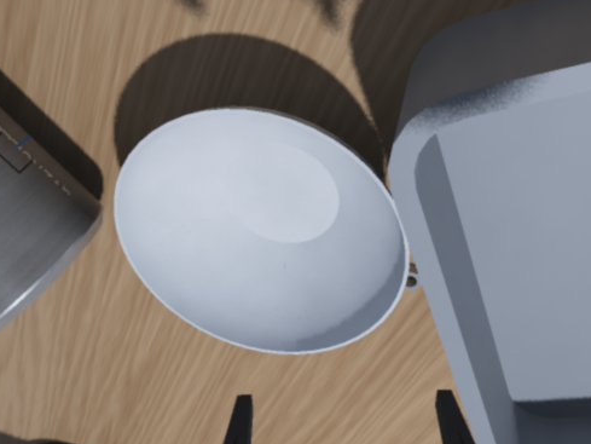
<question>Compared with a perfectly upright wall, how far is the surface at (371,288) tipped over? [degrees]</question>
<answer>37 degrees.</answer>
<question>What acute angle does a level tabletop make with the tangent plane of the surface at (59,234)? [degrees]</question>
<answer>77 degrees.</answer>
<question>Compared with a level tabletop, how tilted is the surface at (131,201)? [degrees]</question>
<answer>63 degrees.</answer>
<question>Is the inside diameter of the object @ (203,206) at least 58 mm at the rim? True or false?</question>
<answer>True.</answer>
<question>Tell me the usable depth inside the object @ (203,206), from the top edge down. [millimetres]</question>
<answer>34 mm.</answer>
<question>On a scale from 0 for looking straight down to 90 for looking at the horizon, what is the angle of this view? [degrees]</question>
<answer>39 degrees.</answer>
